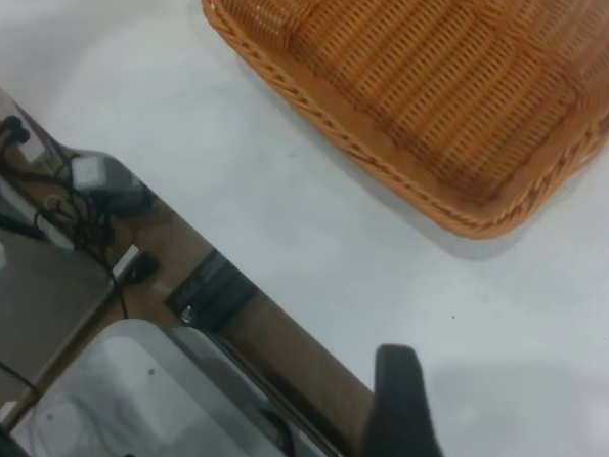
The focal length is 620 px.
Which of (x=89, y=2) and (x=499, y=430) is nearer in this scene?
(x=499, y=430)

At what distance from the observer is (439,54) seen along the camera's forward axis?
0.51 m

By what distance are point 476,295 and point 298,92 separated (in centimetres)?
20.5

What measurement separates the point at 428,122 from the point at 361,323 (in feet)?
0.55

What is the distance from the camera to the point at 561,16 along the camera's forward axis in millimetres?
460

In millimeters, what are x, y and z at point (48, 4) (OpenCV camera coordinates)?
(-252, -220, 620)

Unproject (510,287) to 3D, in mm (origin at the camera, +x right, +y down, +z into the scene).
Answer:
(157, 45, 476)

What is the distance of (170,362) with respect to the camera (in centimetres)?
85.5

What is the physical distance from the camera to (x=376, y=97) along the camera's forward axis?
51.3cm

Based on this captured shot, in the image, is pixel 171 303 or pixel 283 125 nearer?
pixel 283 125

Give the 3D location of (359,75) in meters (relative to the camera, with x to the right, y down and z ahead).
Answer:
(0.046, -0.127, 0.519)

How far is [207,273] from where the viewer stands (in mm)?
1401

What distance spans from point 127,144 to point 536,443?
0.42m

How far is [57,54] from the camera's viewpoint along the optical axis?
60.7cm

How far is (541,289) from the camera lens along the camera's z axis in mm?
471

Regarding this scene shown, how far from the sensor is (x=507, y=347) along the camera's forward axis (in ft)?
1.53

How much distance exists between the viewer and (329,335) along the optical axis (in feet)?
1.63

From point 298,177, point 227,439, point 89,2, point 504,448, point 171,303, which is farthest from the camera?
point 171,303

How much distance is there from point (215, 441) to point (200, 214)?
0.39 metres

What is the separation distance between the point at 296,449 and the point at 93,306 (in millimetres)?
684

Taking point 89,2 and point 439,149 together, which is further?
point 89,2

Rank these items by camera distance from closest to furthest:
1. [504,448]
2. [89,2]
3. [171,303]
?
[504,448] < [89,2] < [171,303]

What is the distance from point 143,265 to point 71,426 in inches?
26.84
